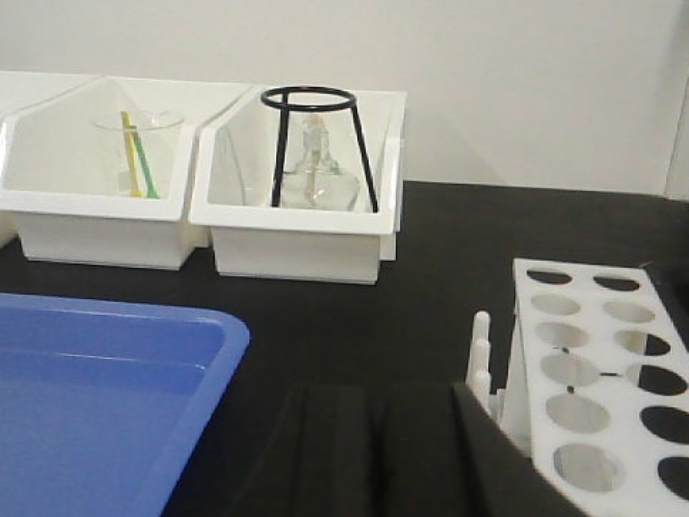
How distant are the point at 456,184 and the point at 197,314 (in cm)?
42.7

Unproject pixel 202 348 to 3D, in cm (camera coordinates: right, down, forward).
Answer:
(-8.7, 5.6, 44.2)

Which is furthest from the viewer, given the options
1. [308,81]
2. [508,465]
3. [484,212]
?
[308,81]

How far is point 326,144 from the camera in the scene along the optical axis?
60.6cm

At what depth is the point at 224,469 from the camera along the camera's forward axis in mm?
367

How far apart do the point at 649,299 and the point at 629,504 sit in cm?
14.6

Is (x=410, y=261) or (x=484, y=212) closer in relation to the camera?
(x=410, y=261)

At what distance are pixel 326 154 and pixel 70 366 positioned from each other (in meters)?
0.277

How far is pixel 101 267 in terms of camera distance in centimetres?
58.5

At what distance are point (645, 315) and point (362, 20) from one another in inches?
20.00

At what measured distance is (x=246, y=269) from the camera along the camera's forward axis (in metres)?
0.565

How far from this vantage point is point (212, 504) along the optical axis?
34.4cm

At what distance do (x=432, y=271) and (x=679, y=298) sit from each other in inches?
8.30

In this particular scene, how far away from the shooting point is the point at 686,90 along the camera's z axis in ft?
2.366

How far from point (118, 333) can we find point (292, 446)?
14.91 inches

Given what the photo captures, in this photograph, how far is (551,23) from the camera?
2.343ft

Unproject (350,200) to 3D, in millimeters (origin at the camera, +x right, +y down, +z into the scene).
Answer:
(6, -52, 628)

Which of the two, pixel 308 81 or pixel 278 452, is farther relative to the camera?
pixel 308 81

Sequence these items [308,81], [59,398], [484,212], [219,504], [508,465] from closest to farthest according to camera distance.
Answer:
1. [508,465]
2. [219,504]
3. [59,398]
4. [484,212]
5. [308,81]

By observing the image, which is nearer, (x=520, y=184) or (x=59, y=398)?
(x=59, y=398)

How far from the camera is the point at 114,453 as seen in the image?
37.6cm

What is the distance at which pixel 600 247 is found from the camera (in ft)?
2.089

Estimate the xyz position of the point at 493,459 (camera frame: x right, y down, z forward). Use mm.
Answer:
(19, 25, 89)
